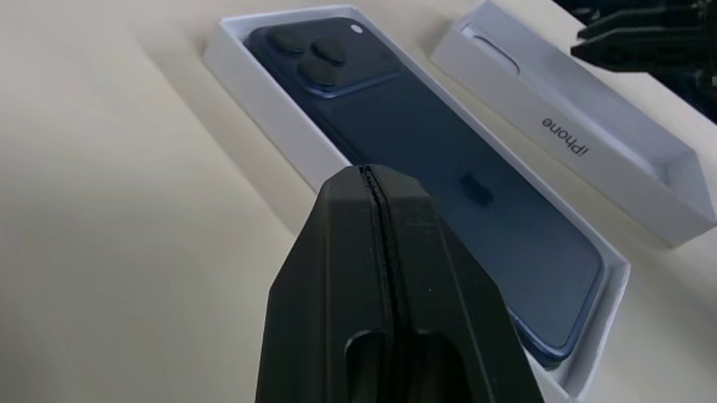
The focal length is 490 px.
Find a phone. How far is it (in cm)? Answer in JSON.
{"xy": [333, 65], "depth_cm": 19.7}
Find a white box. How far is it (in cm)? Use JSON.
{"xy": [293, 133], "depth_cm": 17.2}
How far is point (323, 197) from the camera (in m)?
0.08
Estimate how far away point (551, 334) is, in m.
0.15
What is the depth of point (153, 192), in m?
0.14
